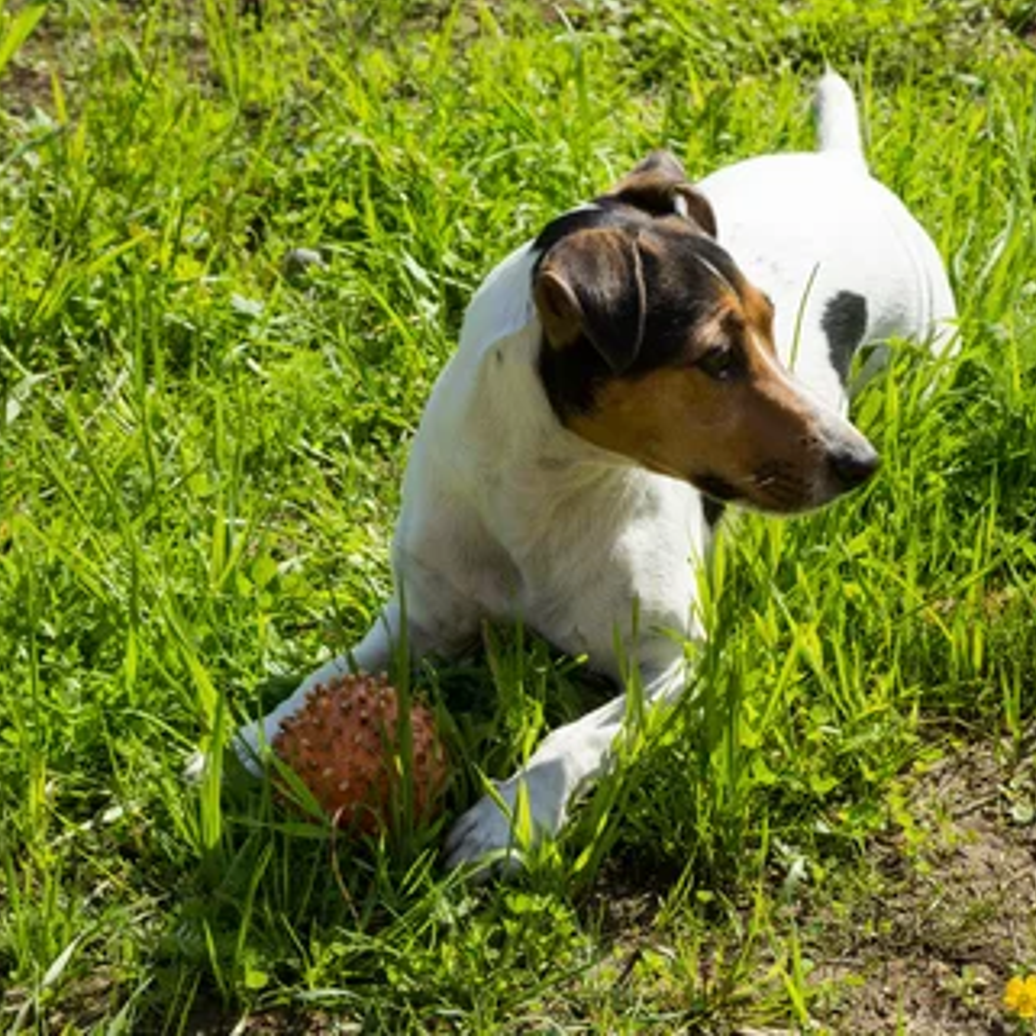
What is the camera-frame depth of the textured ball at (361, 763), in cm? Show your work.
Edges: (274, 753), (446, 753)
Real span across the line of sight ≈ 24.5 cm
Apparent span = 446 - 274 = 172 px
Focal length ≈ 2190 px
Depth = focal length × real span / apparent span = 2190 × 24.5 / 172 = 311.9 cm
